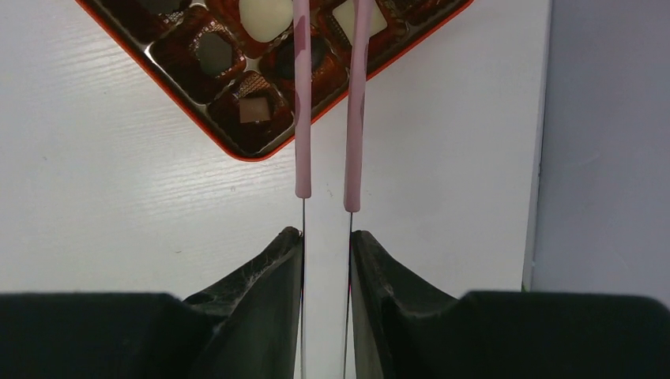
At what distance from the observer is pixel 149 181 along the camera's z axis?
281 millimetres

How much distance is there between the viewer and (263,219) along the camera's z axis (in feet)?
1.008

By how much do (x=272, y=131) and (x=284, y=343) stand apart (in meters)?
0.159

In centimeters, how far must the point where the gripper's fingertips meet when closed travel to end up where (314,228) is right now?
16.9

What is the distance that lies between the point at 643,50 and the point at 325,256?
0.286 m

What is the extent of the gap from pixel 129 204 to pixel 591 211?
0.408m

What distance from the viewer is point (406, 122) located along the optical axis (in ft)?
0.910

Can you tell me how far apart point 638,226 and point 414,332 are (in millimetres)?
306

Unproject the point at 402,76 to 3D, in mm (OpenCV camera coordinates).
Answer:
(54, -85, 260)

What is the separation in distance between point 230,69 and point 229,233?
0.150m

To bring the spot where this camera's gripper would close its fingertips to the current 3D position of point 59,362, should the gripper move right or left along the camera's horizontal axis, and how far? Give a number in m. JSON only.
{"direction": "left", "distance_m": 0.021}

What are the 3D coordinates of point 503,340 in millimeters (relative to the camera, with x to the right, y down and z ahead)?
(16, 14, 31)

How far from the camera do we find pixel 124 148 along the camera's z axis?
266 millimetres

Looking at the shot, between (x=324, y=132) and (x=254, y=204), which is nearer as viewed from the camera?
(x=324, y=132)

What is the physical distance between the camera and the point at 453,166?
0.983 feet

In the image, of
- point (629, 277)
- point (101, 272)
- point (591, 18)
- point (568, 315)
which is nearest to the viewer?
point (568, 315)

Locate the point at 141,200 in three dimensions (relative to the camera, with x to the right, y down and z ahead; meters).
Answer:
(-0.163, 0.010, 0.289)

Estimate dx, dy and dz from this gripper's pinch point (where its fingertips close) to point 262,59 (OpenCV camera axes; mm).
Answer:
(-42, -101, 70)

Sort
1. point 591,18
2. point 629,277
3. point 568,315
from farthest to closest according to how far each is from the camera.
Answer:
point 629,277 > point 591,18 > point 568,315

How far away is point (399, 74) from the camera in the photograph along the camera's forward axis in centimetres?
25.9

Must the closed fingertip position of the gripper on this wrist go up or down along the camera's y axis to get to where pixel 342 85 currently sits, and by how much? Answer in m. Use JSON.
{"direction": "up", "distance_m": 0.081}

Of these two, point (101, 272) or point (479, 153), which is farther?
point (101, 272)

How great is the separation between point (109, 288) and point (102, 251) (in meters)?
0.045

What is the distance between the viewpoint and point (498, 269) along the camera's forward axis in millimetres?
361

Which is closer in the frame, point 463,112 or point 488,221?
point 463,112

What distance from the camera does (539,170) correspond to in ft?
1.094

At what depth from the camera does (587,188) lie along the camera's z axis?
0.998ft
